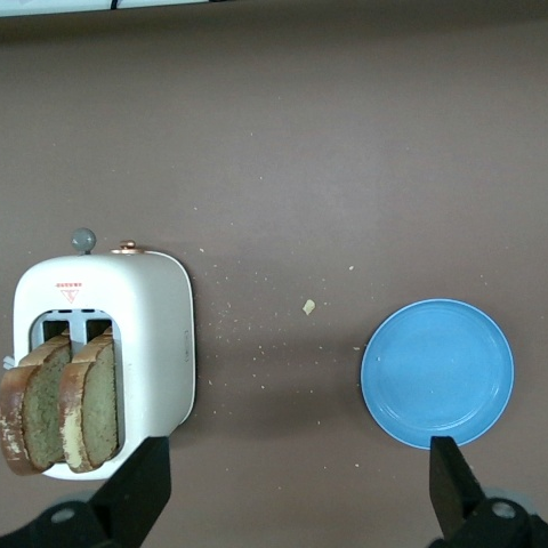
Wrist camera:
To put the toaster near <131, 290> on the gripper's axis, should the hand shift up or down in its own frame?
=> up
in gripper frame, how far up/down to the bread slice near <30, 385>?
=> down by 4.4 centimeters
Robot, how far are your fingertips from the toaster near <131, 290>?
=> 31.9 centimeters
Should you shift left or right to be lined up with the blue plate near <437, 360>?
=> right
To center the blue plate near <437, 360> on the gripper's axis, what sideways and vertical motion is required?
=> right by 15.3 centimeters, down by 8.1 centimeters
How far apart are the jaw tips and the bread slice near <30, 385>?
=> 31.2 centimeters
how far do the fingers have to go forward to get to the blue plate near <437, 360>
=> 41.3 centimeters
